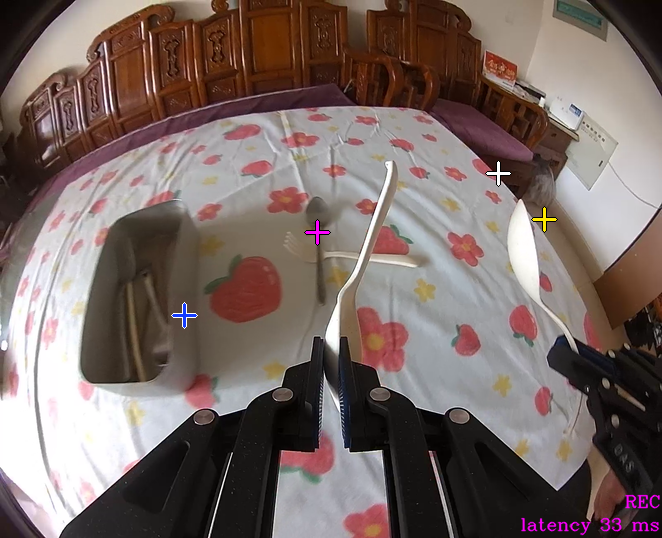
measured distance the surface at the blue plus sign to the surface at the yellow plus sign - 1812 mm.
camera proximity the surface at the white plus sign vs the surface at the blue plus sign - The surface at the blue plus sign.
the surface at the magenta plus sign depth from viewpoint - 298 mm.
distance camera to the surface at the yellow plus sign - 1150 mm.
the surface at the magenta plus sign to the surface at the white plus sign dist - 969 mm.
